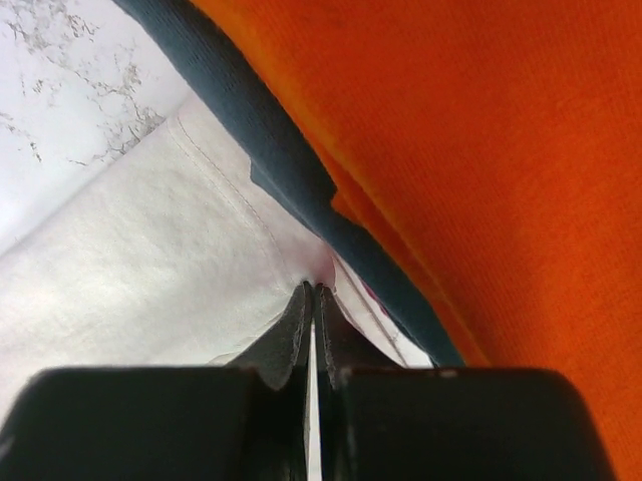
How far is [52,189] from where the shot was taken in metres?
0.19

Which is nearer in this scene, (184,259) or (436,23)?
(436,23)

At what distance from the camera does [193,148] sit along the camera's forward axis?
17.1cm

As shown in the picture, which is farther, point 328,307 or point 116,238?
point 116,238

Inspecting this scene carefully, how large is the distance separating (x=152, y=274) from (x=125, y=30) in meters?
0.11

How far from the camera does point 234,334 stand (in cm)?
18.2

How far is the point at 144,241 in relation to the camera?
0.583 feet

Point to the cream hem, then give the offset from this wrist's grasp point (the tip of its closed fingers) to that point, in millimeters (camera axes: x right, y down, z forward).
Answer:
(313, 265), offset (-1, -10, 26)

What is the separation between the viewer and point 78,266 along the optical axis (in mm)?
184

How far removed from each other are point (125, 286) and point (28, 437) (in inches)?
6.49

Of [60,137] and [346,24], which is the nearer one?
[346,24]

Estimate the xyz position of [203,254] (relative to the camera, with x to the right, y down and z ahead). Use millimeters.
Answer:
(-52, 6, 175)

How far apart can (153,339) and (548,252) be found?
6.89 inches

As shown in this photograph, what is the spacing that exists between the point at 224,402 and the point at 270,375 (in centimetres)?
4.0

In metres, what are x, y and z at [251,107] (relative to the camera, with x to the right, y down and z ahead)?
(-0.013, -0.025, 0.073)

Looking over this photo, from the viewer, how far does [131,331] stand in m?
0.18

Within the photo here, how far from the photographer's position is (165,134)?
0.17 m

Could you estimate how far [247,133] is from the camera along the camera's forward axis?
0.08m
